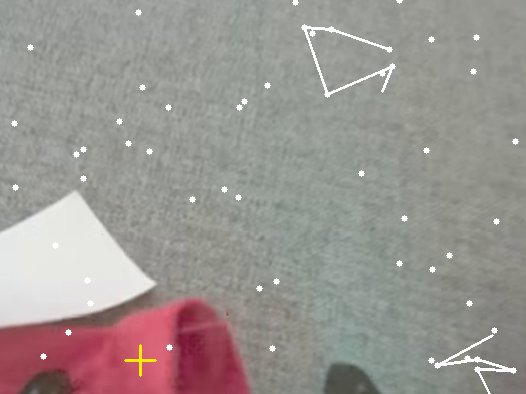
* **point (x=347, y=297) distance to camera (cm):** 12
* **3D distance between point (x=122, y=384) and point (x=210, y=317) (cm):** 2
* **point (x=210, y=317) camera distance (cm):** 10
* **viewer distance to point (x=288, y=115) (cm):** 14
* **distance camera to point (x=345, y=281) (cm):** 12
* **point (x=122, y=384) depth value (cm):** 9
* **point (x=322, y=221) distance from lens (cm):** 13
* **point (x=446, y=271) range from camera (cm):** 13
